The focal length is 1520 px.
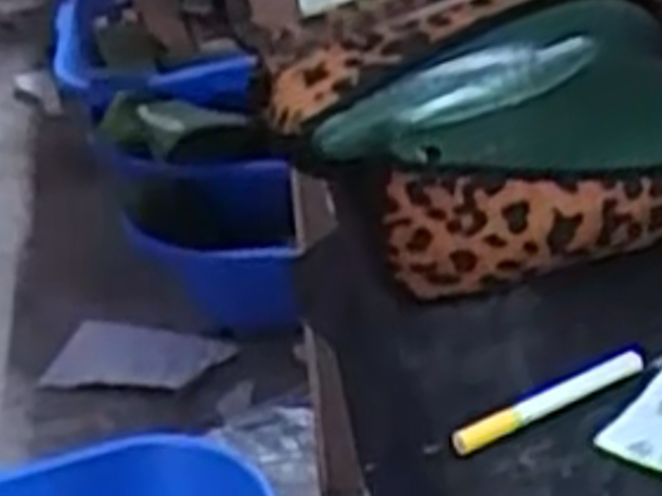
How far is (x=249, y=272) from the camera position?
1665mm

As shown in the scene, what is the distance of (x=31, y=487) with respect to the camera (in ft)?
4.468

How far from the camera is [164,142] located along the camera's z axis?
5.383 ft

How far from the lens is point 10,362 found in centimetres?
183.9

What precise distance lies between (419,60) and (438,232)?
10.6 centimetres

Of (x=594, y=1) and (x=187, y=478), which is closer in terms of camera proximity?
(x=594, y=1)

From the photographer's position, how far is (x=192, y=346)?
5.718 feet

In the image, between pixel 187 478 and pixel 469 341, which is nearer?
pixel 469 341

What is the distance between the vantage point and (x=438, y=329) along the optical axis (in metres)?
0.595

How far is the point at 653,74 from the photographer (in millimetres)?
631

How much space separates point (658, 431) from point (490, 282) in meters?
0.100

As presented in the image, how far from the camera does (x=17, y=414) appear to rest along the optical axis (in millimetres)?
1778

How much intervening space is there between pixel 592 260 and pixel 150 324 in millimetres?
1176

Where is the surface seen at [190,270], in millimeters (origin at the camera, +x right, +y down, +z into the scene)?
(-156, 25, 1690)

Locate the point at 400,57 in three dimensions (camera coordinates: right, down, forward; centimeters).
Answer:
(3.1, -8.5, 67.6)

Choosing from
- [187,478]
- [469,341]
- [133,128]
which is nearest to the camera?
[469,341]

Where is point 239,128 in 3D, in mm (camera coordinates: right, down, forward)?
(-98, -129, 1635)

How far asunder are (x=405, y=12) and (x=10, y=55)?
6.449 feet

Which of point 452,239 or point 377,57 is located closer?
point 452,239

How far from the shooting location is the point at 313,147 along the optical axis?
0.657m

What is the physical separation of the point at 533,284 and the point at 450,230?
0.145 ft

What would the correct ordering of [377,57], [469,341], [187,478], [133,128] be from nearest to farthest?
[469,341]
[377,57]
[187,478]
[133,128]

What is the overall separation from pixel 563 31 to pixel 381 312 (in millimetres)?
140
